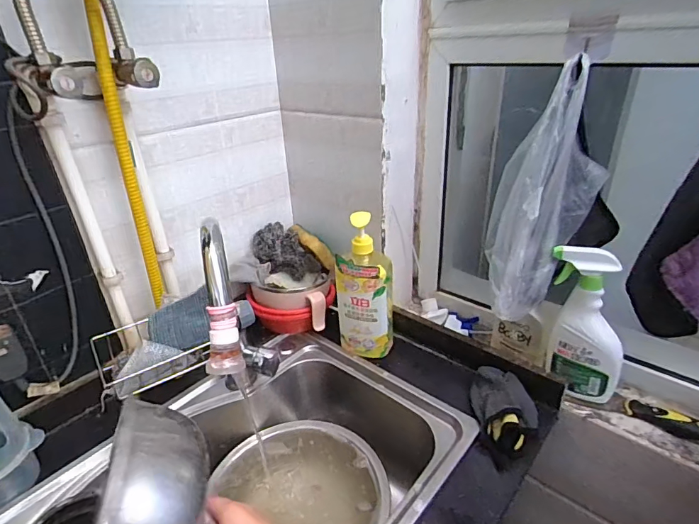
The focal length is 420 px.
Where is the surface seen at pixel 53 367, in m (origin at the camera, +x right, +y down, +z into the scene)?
(-0.458, 0.164, 0.650)

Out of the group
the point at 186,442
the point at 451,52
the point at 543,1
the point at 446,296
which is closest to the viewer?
the point at 186,442

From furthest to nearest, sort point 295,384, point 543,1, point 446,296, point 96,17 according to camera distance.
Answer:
point 446,296 → point 295,384 → point 543,1 → point 96,17

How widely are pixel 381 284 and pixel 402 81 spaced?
33.4 cm

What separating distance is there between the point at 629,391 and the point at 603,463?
121mm

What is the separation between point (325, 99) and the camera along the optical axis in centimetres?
75.9

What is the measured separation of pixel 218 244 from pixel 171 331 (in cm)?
21.5

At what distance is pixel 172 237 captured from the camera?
0.725m

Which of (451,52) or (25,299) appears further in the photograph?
(451,52)

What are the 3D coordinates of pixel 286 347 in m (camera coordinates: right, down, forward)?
(-0.122, 0.167, 0.821)

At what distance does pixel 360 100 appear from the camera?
0.707 metres

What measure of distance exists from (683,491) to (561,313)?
282 millimetres

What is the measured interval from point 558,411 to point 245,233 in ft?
2.107

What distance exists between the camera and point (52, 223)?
59.3 centimetres

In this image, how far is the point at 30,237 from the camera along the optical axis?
0.582 meters

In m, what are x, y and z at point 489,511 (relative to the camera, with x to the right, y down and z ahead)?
(0.174, 0.311, 0.528)

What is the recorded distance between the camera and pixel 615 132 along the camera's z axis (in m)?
0.851

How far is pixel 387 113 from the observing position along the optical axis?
69.5cm

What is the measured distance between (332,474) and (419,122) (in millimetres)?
616

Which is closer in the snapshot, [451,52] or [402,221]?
[451,52]

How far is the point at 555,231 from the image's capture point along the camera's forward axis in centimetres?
61.2

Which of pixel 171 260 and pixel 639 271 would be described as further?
pixel 171 260

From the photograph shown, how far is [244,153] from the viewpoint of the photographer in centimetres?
80.6
